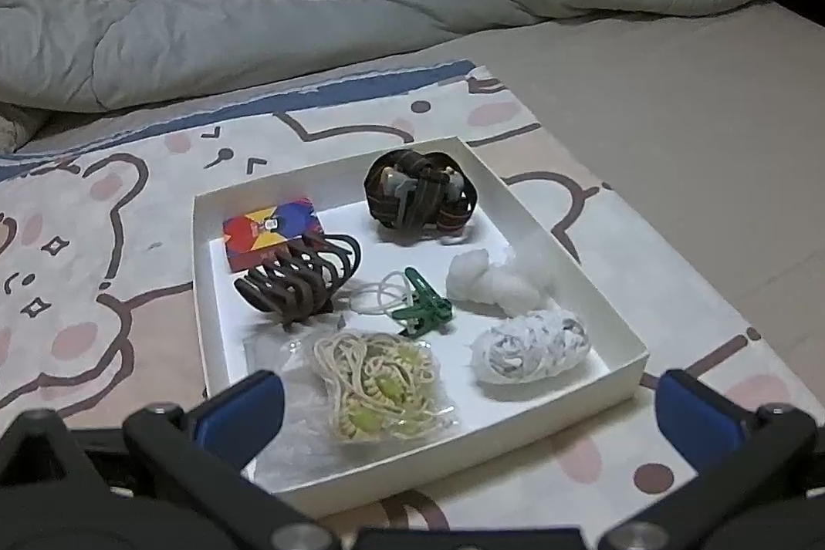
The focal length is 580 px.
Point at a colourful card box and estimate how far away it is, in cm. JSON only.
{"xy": [272, 232], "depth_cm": 49.7}
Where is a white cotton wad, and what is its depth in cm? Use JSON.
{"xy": [490, 285], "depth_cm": 43.3}
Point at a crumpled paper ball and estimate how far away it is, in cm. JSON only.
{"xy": [529, 346], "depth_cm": 37.0}
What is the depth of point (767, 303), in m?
0.471
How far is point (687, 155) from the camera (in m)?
0.658
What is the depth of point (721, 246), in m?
0.531
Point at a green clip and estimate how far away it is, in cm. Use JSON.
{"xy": [420, 308], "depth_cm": 42.6}
